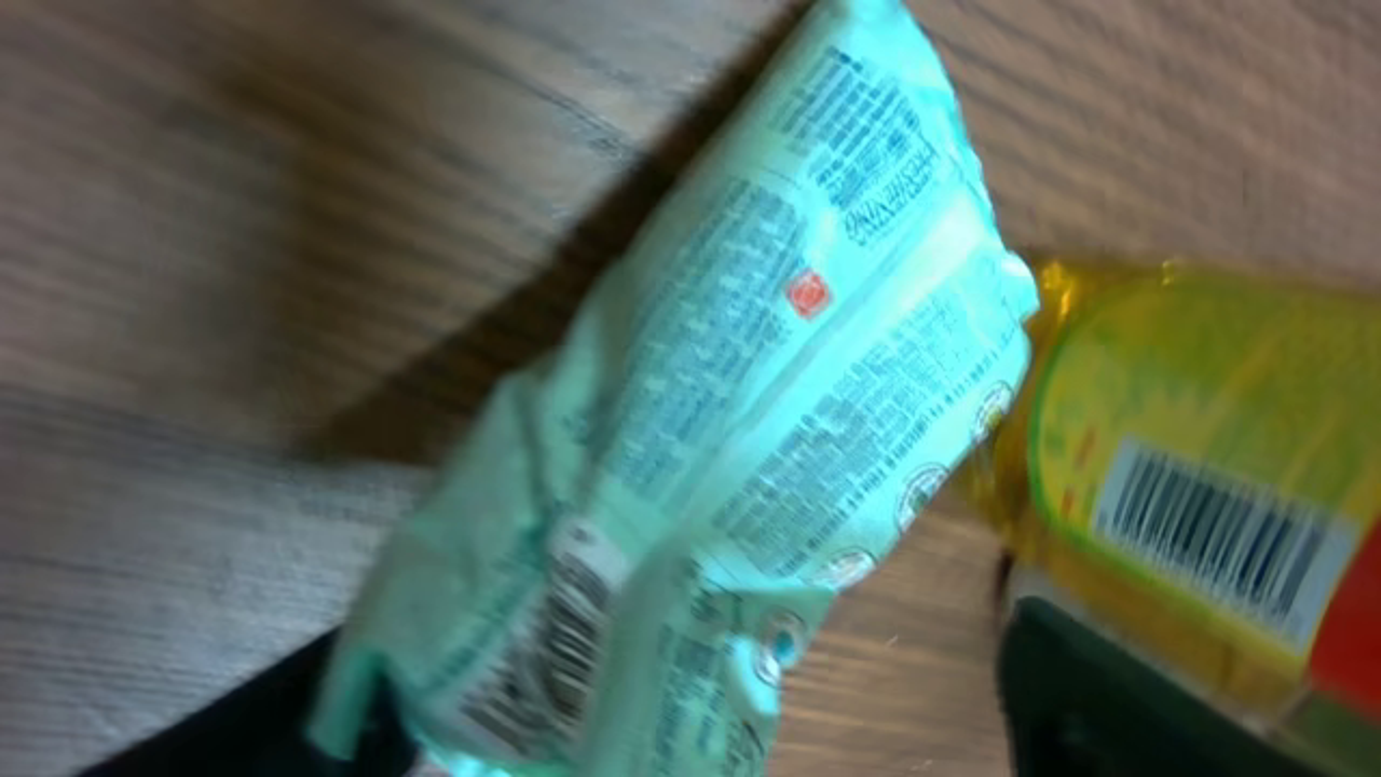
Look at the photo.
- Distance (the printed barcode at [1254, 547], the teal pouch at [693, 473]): 7.3cm.
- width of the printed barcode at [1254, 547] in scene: 1.6cm.
